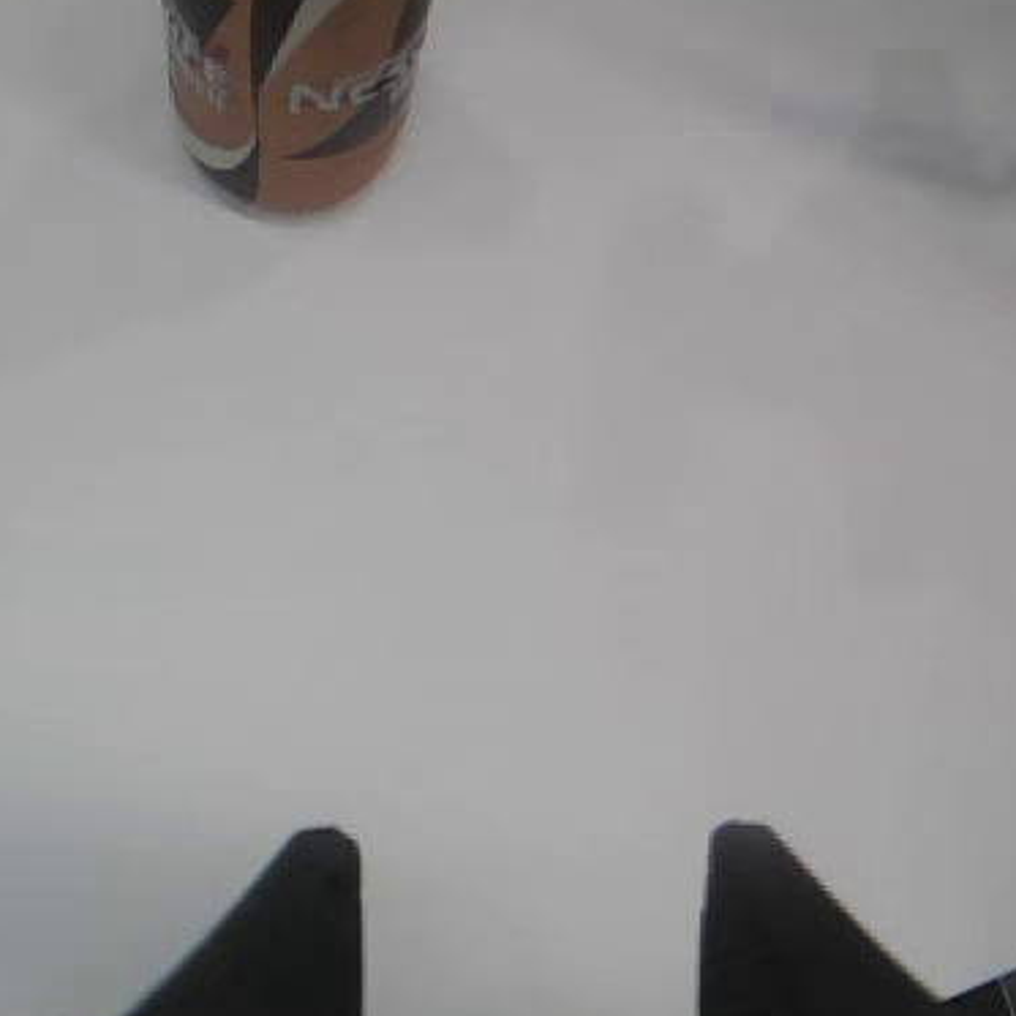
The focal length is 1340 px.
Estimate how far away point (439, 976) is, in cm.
31.9
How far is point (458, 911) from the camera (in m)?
0.322
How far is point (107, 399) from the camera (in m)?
0.327
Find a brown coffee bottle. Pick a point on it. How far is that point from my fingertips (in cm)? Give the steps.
Where the fingertips would meet: at (537, 923), depth ≈ 12.0 cm
Brown coffee bottle: at (298, 77), depth ≈ 28.0 cm
Ahead = object depth − fingertip depth = 28.0 − 12.0 = 16.0 cm
Right of the fingertips ≈ -4.7 cm
Down from the fingertips ≈ -13.4 cm
Straight-line distance = √(ahead² + right² + down²) = √(16.0² + (-4.7)² + (-13.4)²) = 21.4 cm
